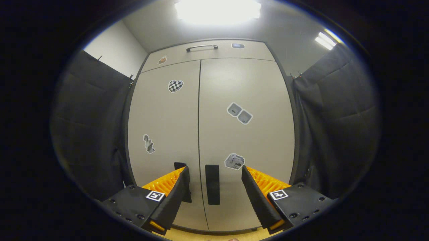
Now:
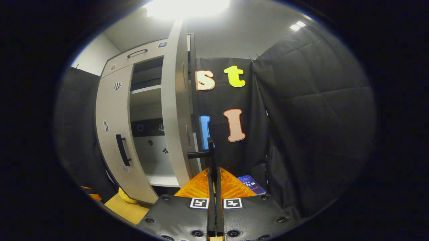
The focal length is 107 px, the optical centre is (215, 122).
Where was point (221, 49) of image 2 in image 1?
hidden
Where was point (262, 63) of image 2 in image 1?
[307, 81]
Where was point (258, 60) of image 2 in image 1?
[301, 78]
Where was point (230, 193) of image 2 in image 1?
on the gripper
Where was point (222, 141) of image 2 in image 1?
hidden
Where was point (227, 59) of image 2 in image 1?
hidden
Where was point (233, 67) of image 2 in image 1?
hidden
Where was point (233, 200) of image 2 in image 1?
on the gripper
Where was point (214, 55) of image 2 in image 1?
hidden
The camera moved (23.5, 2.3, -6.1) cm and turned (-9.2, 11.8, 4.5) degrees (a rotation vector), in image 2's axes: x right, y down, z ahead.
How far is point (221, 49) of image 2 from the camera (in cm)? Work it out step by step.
In image 1: hidden, so can't triangulate
Estimated depth ≈ 96.0 cm
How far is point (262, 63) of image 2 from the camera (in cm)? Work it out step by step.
In image 1: (307, 81)
Lens distortion: too large to triangulate
Estimated depth ≈ 80.9 cm
